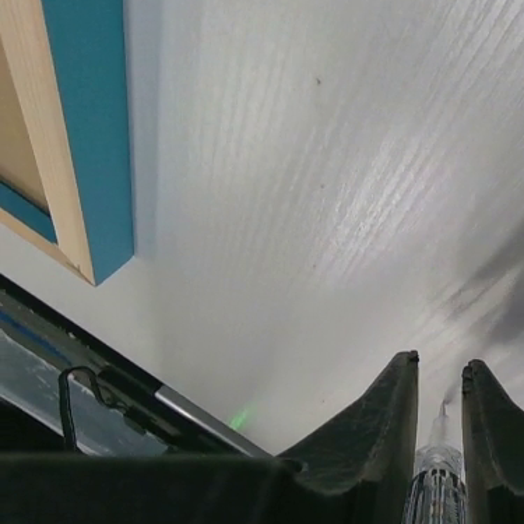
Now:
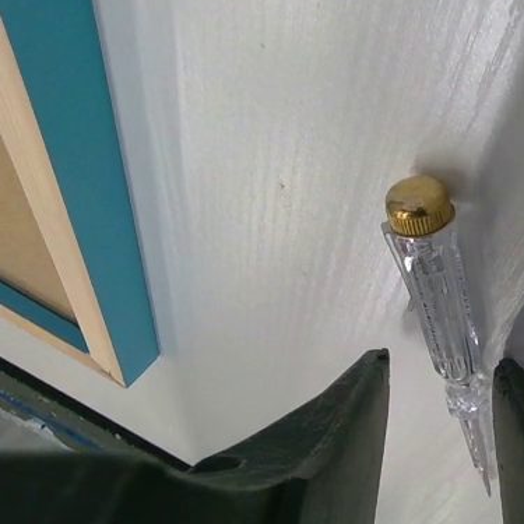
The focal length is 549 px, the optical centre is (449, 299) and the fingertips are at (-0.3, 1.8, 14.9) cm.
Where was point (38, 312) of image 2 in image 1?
[3, 193]
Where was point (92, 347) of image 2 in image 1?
[62, 239]
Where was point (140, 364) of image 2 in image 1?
[113, 263]
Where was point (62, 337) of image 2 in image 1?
[26, 222]
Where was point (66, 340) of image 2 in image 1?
[31, 226]
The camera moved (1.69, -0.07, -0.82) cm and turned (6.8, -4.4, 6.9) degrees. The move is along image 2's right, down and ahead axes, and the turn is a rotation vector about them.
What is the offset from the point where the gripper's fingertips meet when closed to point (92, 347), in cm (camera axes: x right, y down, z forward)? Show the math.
In image 1: (62, 239)
Lens distortion: small
With the camera's turn undone = (62, 239) rotated by (-6.8, 4.4, -6.9) degrees = (122, 348)
Shift in x = 122 − 92 = 30 px
Pixels from centre = 122 − 449 = -327 px
Depth = (focal length × move right − pixels from centre × move ahead) ÷ shift = (549 × 1.69 − (-327) × (-0.82)) ÷ 30 = (927.81 − 268.14) ÷ 30 = 659.67 ÷ 30 = 22.0 cm
Right of the camera ≈ -14.5 cm
Down from the camera ≈ 1.9 cm
From the fingertips = (right, down, depth) − fingertips = (-14.5, 1.9, 22.0) − (-0.3, 1.8, 14.9) = (-14.2, 0.1, 7.1) cm
If I closed now, would that point be between the fingertips? no
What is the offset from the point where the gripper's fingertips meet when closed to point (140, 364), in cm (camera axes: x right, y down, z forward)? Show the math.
In image 1: (113, 263)
Lens distortion: small
With the camera's turn undone = (113, 263) rotated by (-6.8, 4.4, -6.9) degrees = (169, 365)
Shift in x = 169 − 140 = 29 px
Pixels from centre = 169 − 449 = -280 px
Depth = (focal length × move right − pixels from centre × move ahead) ÷ shift = (549 × 1.69 − (-280) × (-0.82)) ÷ 29 = (927.81 − 229.6) ÷ 29 = 698.21 ÷ 29 = 24.1 cm
Right of the camera = (x − centre x) × depth ÷ focal length = (140 − 449) × 24.1 ÷ 549 = -13.6 cm
Down from the camera = (y − centre y) × depth ÷ focal length = (364 − 299) × 24.1 ÷ 549 = 2.9 cm
From the fingertips = (right, down, depth) − fingertips = (-13.6, 2.9, 24.1) − (-0.3, 1.8, 14.9) = (-13.3, 1.1, 9.2) cm
If I closed now, would that point be between the fingertips? no
